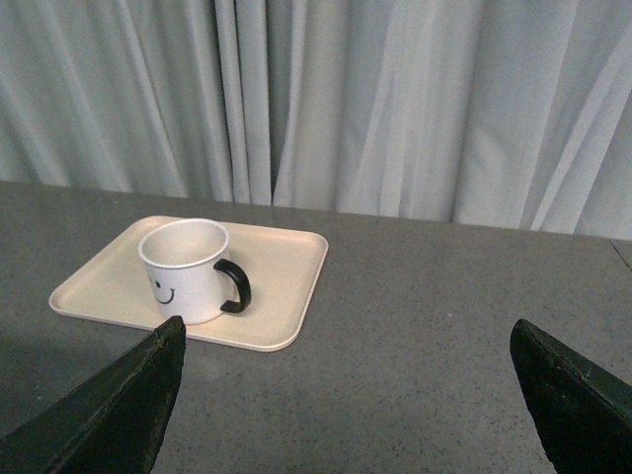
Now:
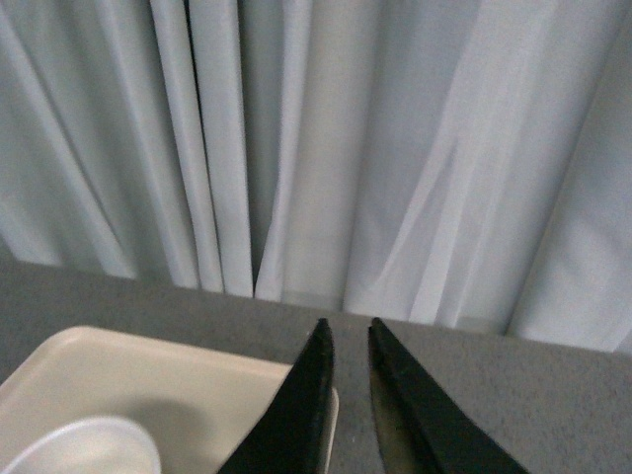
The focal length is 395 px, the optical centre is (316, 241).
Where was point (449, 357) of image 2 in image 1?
[405, 232]
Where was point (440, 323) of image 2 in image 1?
[402, 215]
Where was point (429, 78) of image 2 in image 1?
[374, 36]
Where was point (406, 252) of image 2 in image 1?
[372, 156]
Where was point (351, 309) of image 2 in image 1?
[339, 209]
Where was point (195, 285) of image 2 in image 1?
[230, 199]
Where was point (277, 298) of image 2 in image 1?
[289, 204]
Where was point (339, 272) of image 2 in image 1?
[331, 182]
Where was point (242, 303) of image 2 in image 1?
[264, 209]
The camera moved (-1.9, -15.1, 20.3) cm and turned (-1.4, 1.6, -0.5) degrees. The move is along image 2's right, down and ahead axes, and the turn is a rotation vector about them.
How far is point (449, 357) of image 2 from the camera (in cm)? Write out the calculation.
Match in image 1: (405, 232)
Lens distortion: small
Corrected for the turn = (405, 232) rotated by (1.4, -1.6, 0.5) degrees = (394, 223)
Parallax in y = 223 - 357 = -134 px
Pixels from centre = 223 - 241 = -18 px
Depth = (focal length · move down - pixels from centre · move ahead) / parallax = (395 · (-15.1) - (-18) · 20.3) / (-134) = (-5964.5 - (-365.4)) / (-134) = -5599.1 / (-134) = 41.8 cm
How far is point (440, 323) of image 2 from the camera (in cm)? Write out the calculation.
Match in image 1: (402, 215)
Lens distortion: small
Corrected for the turn = (402, 215) rotated by (1.4, -1.6, 0.5) degrees = (391, 206)
Parallax in y = 206 - 323 = -117 px
Pixels from centre = 206 - 241 = -35 px
Depth = (focal length · move down - pixels from centre · move ahead) / parallax = (395 · (-15.1) - (-35) · 20.3) / (-117) = (-5964.5 - (-710.5)) / (-117) = -5254 / (-117) = 44.9 cm
